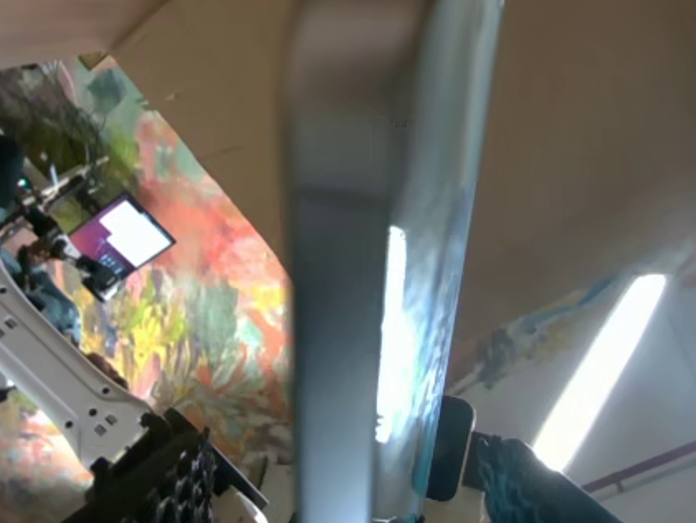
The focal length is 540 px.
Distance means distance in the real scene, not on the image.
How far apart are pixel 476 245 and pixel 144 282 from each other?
2235 mm

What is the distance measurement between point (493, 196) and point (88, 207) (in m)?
2.082

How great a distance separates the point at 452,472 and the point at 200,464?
0.477 feet

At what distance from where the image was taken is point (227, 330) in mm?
2926

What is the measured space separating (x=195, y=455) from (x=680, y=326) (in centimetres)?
383.1

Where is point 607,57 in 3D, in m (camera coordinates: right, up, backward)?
(0.388, 0.305, -0.790)

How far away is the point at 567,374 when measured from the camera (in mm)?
3024

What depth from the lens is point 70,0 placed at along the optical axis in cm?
58.6

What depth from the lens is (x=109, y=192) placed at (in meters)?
2.507

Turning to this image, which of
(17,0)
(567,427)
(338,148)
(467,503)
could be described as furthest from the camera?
(567,427)

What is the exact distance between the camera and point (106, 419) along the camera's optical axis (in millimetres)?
426

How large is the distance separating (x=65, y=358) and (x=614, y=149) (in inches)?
32.32

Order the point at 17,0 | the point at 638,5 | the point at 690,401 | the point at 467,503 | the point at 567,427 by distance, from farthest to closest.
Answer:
the point at 690,401, the point at 567,427, the point at 638,5, the point at 17,0, the point at 467,503

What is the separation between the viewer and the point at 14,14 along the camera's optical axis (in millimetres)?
523

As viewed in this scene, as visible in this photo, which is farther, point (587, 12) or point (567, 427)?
point (567, 427)

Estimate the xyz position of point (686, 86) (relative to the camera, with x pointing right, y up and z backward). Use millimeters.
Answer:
(515, 265, -799)

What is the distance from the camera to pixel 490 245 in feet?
3.115

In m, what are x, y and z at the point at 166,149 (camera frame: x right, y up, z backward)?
(-0.825, 0.507, -2.457)

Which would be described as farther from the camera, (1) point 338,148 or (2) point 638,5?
(2) point 638,5

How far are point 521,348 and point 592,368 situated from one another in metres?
0.525

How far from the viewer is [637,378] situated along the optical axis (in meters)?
3.267

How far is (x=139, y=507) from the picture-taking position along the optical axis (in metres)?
0.068
